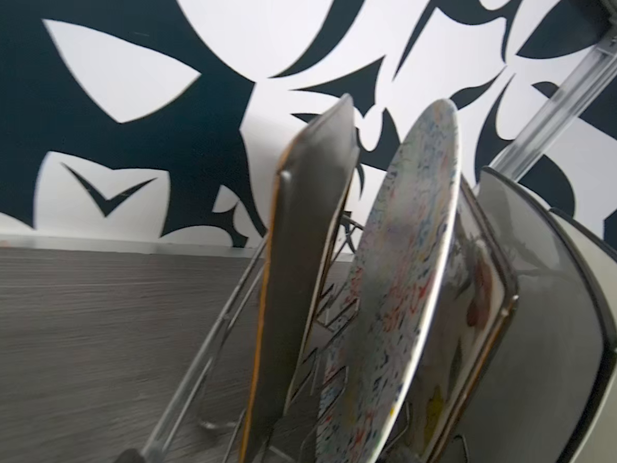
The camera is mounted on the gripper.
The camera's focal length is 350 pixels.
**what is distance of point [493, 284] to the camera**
14.1 centimeters

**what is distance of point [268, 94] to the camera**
36.8 centimeters

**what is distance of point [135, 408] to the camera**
23.5 centimeters

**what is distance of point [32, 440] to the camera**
19.0 centimeters

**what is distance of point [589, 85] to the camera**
57.3 centimeters

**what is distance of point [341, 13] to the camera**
35.8 centimeters

